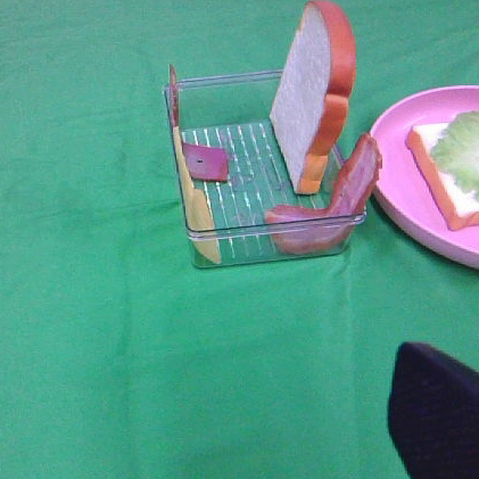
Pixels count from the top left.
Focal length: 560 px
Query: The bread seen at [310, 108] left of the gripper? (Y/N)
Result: N
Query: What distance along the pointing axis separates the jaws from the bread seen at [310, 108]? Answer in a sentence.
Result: The axial distance from the jaws to the bread seen at [310, 108] is 13.9 inches.
